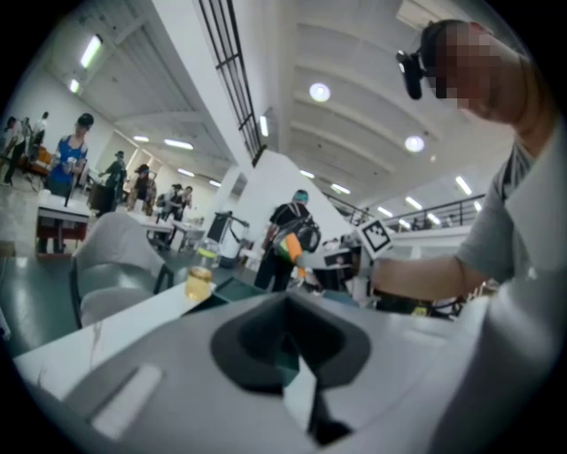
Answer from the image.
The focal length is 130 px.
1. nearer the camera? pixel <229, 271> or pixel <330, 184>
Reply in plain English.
Pixel <229, 271>, I think.
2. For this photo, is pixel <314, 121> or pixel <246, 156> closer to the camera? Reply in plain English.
Should be pixel <246, 156>.
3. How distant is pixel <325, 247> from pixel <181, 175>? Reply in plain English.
roughly 738 centimetres
